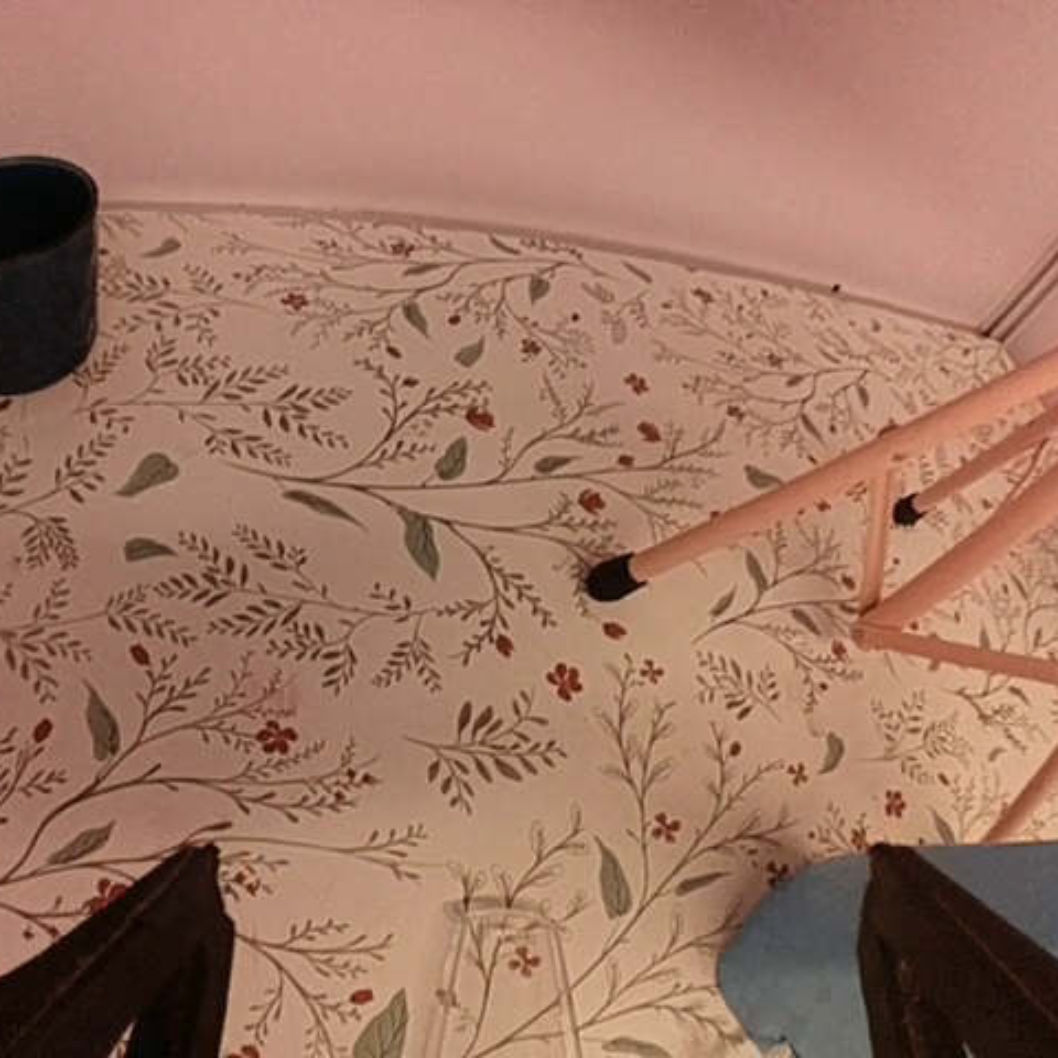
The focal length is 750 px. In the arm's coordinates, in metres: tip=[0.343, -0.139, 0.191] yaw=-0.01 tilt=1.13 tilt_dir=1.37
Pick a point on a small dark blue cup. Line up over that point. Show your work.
Small dark blue cup: at (3, 230)
Going straight down, the gripper lands at: (352, 955)
Error right in the image ≈ -0.237 m
Error up in the image ≈ 0.271 m
Image right, in the arm's axes = (cos(yaw), sin(yaw)) = (cos(-0.01), sin(-0.01)) = (1.000, -0.010)
Image up, in the arm's axes = (-sin(yaw), cos(yaw)) = (0.010, 1.000)
Move = error right × image right + error up × image up = -0.237 × (1.000, -0.010) + 0.271 × (0.010, 1.000) = (-0.234, 0.273) m
Target = tip + move = (0.343, -0.139) + (-0.234, 0.273) = (0.109, 0.134) m
Distance to move = √((-0.234)² + 0.273²) = 0.360 m
Lined up before the move (within 0.02 m)? 0.360 ≥ 0.02, so no
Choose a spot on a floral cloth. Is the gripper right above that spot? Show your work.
Floral cloth: at (232, 589)
Going straight down, the gripper lands at: (352, 955)
Error right in the image ≈ -0.067 m
Error up in the image ≈ 0.138 m
Image right, in the arm's axes = (cos(yaw), sin(yaw)) = (cos(-0.01), sin(-0.01)) = (1.000, -0.010)
Image up, in the arm's axes = (-sin(yaw), cos(yaw)) = (0.010, 1.000)
Move = error right × image right + error up × image up = -0.067 × (1.000, -0.010) + 0.138 × (0.010, 1.000) = (-0.066, 0.139) m
Target = tip + move = (0.343, -0.139) + (-0.066, 0.139) = (0.277, 0.000) m
Distance to move = √((-0.066)² + 0.139²) = 0.154 m
Lined up (within 0.02 m)? 0.154 ≥ 0.02, so no
